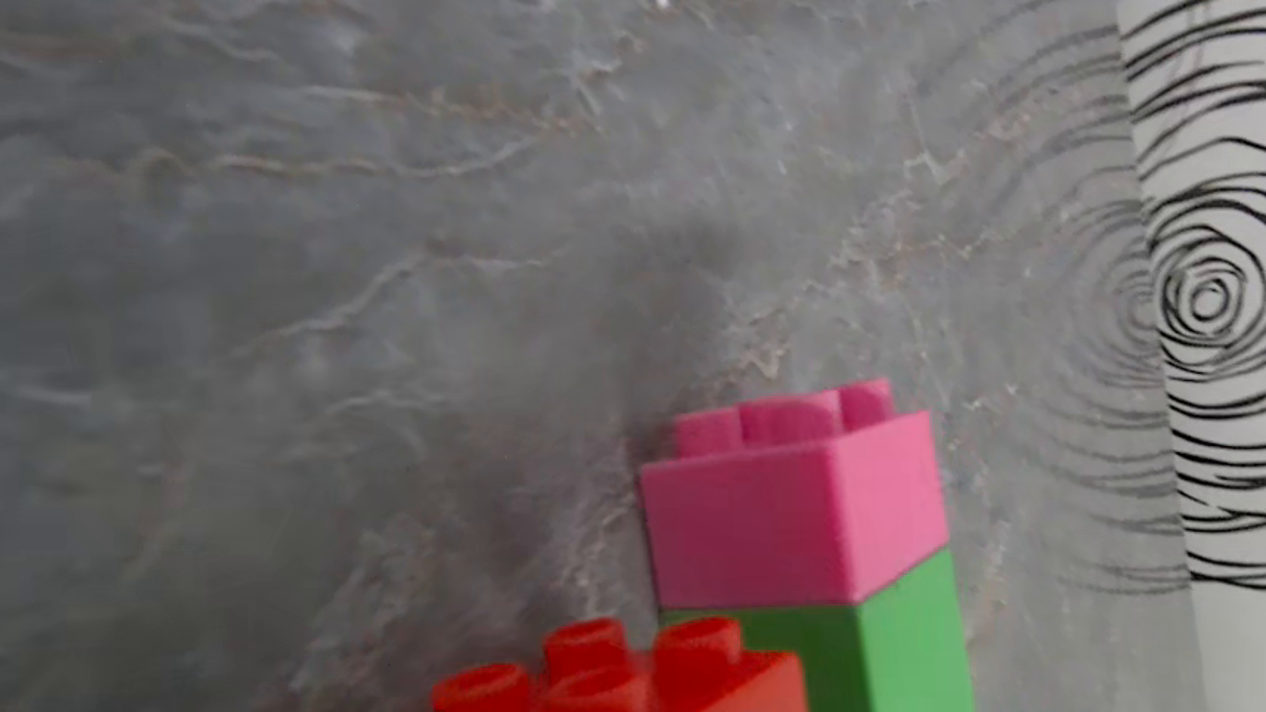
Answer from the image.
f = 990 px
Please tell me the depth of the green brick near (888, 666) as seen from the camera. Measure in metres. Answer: ~0.122 metres.
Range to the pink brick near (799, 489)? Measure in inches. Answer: ~4.7 inches.
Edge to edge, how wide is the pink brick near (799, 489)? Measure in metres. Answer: ~0.025 metres.
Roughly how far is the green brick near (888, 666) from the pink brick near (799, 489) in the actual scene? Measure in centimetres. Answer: ~2.4 centimetres.
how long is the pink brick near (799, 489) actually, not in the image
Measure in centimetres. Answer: ~4.0 centimetres.
